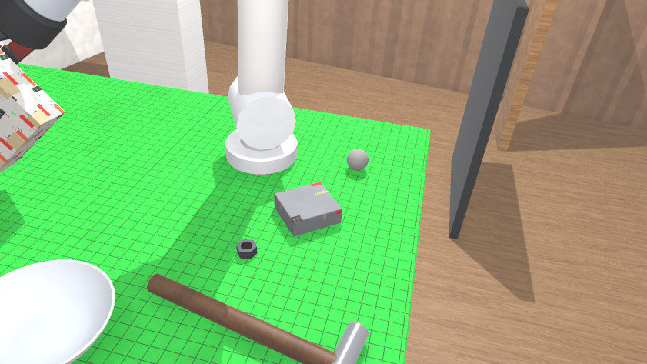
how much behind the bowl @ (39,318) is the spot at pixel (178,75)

1797 mm

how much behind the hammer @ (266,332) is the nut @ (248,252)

117 mm

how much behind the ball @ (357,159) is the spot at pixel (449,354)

575 mm

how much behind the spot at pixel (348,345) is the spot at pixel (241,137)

255 mm

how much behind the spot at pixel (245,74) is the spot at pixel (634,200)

1359 mm

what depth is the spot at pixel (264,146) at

786 mm

